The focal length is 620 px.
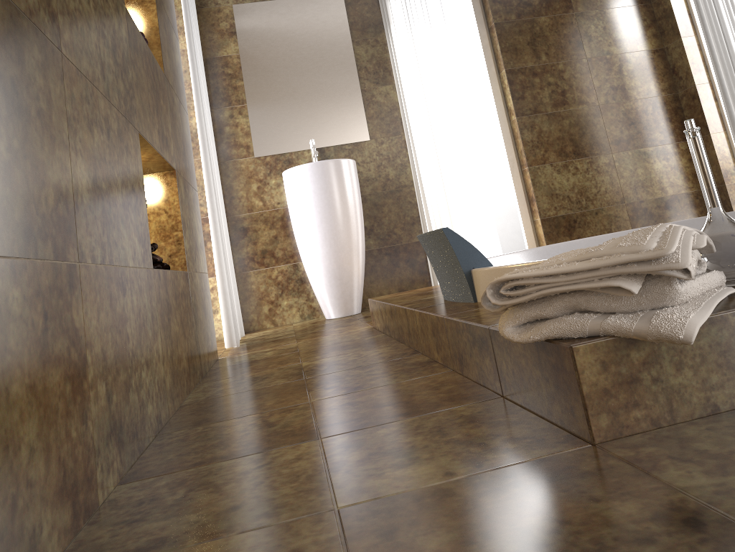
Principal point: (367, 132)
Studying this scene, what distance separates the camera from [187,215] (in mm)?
2323

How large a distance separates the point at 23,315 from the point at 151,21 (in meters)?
1.72

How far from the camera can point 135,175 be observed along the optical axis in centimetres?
150

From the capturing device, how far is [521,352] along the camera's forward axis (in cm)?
100

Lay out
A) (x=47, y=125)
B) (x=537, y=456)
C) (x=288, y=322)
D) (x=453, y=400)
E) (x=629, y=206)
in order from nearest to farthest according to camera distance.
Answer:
(x=537, y=456)
(x=47, y=125)
(x=453, y=400)
(x=288, y=322)
(x=629, y=206)

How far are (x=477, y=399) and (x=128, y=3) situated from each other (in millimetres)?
1869

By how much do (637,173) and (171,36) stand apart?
10.8ft

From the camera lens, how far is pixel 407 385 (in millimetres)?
1366

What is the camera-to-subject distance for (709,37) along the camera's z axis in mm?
4105

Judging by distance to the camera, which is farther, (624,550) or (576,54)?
(576,54)

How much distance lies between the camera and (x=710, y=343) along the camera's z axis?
2.77ft

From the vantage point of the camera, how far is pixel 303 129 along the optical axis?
4107 millimetres

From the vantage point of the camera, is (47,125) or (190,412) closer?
(47,125)

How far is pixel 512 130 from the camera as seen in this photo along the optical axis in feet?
14.6

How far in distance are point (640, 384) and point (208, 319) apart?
198cm

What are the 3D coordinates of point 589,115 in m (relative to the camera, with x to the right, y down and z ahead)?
(1.58, -0.13, 4.41)

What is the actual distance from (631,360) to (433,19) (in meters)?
3.76

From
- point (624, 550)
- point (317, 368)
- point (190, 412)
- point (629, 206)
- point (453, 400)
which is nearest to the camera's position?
point (624, 550)

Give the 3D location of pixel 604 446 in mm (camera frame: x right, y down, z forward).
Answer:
(297, 393, 779)

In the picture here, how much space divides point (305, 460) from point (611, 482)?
474 mm

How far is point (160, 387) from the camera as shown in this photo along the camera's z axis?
1.43 m

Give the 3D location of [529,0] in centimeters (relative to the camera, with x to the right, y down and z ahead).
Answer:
(119, -97, 456)
